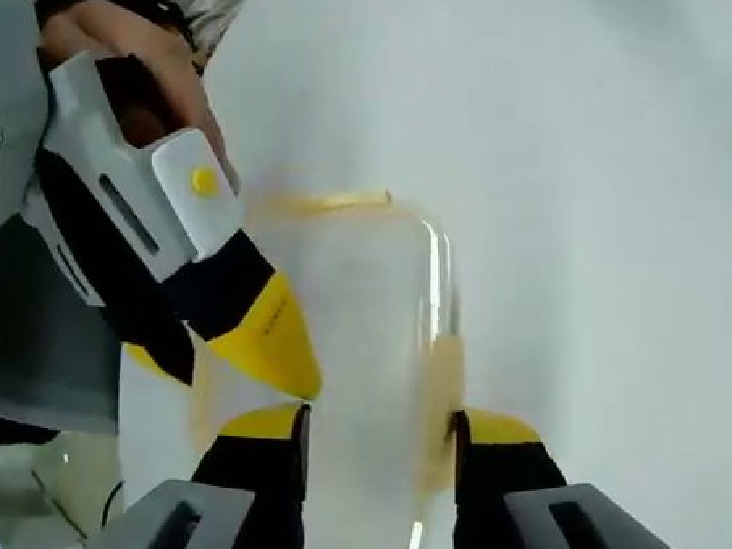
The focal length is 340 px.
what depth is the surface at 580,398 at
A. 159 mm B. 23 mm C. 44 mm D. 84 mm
A
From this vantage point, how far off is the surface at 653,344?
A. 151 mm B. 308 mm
A
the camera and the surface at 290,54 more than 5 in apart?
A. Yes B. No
A
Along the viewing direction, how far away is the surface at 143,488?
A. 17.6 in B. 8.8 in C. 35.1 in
B
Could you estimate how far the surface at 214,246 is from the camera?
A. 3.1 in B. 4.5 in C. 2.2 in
A
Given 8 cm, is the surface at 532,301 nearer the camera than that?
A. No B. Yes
A
